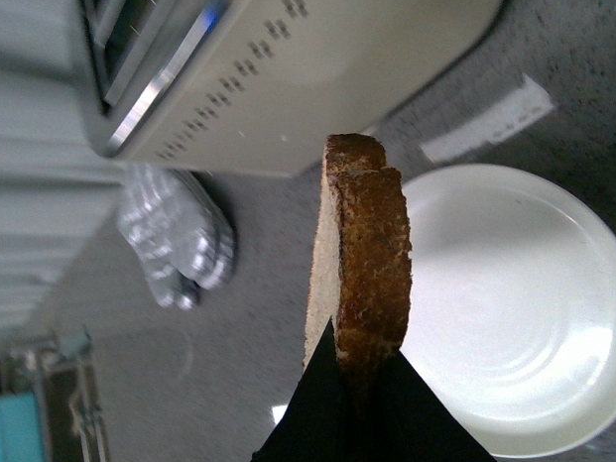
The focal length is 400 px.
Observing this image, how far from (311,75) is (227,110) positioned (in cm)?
5.3

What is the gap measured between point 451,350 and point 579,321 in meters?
0.082

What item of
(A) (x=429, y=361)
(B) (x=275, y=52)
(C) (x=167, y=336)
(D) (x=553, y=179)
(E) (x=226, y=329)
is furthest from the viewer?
(C) (x=167, y=336)

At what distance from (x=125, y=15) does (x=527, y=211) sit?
0.860 ft

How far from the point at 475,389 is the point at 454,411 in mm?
24

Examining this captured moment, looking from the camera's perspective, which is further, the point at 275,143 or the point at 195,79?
the point at 275,143

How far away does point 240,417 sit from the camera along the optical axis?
461mm

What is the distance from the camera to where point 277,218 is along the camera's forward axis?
41.1 cm

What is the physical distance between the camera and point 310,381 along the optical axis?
73 mm

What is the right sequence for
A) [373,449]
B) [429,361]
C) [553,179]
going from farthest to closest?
[429,361] → [553,179] → [373,449]

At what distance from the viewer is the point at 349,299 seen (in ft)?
0.247

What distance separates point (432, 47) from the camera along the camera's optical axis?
0.238 metres

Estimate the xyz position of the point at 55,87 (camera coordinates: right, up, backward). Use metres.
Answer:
(-0.284, 0.161, -0.443)

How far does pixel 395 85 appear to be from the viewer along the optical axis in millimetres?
264

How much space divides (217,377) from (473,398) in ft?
1.088

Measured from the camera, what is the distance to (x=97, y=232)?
77.1 centimetres

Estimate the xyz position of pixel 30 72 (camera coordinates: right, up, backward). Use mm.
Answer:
(-304, 173, -432)

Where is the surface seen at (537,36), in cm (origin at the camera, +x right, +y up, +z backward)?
(13.9, 11.8, -24.0)

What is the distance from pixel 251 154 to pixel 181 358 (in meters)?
0.384

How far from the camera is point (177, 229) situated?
1.575 ft

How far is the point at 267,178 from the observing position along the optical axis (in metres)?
0.421

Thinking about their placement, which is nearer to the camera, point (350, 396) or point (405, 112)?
point (350, 396)
